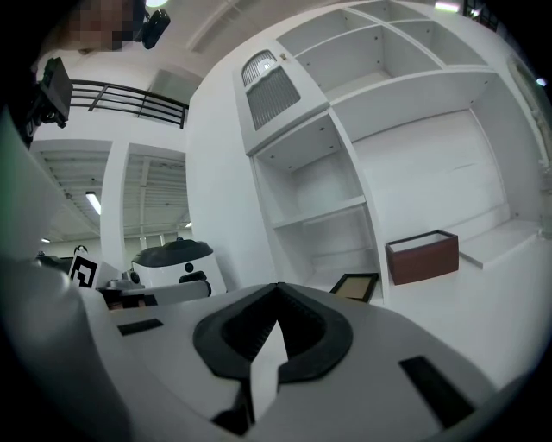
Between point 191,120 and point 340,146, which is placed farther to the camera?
point 191,120

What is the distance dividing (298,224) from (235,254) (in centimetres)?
60.5

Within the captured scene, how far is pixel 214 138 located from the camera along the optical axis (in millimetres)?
1040

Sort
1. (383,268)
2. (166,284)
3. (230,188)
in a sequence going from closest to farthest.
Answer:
(383,268) → (166,284) → (230,188)

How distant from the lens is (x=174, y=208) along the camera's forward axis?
375.4 centimetres

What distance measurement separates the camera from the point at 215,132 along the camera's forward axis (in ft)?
3.399

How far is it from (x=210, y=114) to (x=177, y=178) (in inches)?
73.12

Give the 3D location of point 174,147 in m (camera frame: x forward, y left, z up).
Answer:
(1.403, 1.436, 1.028)

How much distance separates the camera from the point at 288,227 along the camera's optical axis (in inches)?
18.36

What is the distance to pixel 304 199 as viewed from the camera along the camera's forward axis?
0.590 m

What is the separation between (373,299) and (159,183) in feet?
11.536

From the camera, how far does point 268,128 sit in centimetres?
35.7

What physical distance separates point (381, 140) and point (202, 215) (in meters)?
1.479

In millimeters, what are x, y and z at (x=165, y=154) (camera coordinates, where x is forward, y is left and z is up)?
(1387, 1586, 941)

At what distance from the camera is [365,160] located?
0.436 meters

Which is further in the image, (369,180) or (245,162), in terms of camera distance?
(245,162)

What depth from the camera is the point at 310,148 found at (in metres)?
0.435

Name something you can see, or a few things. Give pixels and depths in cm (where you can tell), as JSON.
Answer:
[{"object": "box", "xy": [422, 255]}, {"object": "shelf boards", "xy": [324, 212], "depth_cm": 30.5}]
